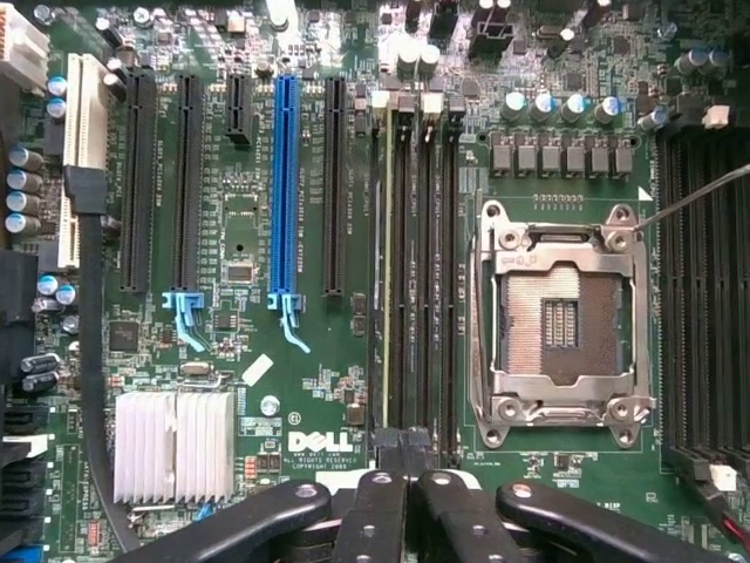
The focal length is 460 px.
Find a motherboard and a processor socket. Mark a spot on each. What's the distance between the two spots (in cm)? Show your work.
Motherboard: pixel (306, 229), depth ~ 19.6 cm
Processor socket: pixel (560, 293), depth ~ 19.3 cm
Offset across the image ~ 11.1 cm
Depth offset = 19.6 - 19.3 = 0.3 cm
Distance = sqrt(offset across the image**2 + depth offset**2) = sqrt(11.1**2 + 0.3**2) = 11.1 cm
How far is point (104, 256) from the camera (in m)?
0.193
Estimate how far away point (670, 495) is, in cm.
19.3
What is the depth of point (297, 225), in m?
0.194
